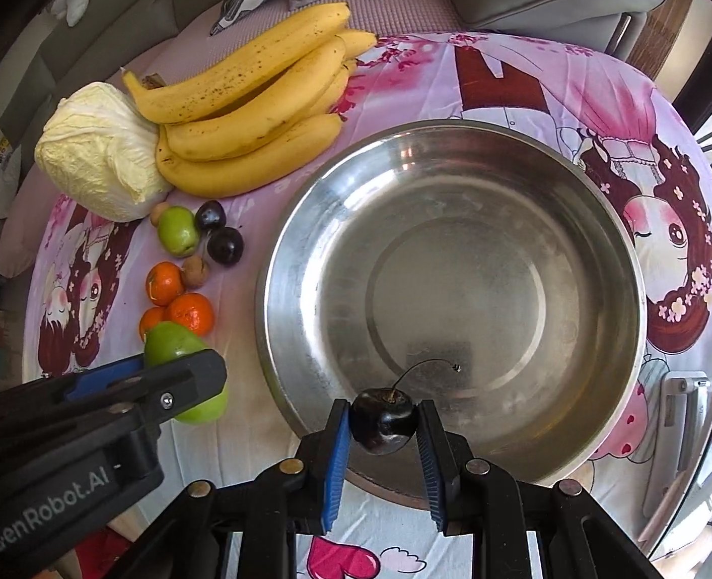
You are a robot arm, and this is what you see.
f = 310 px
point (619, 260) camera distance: 0.139 metres
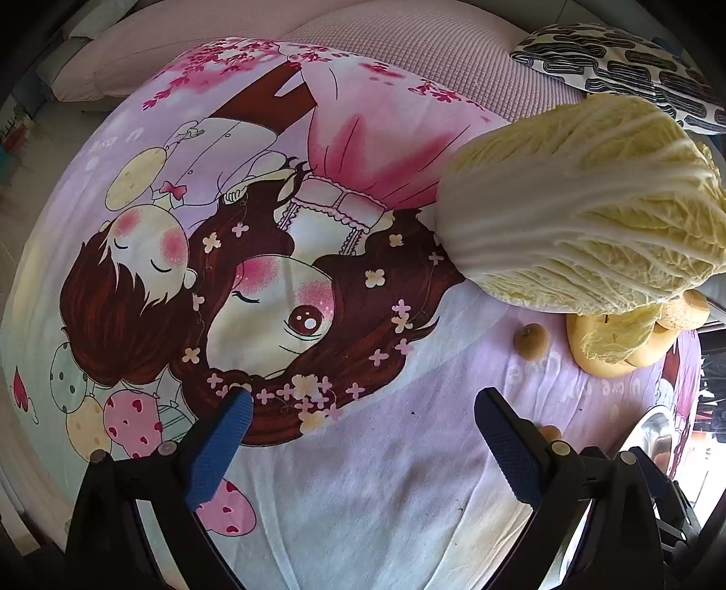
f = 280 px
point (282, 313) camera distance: 0.168 metres
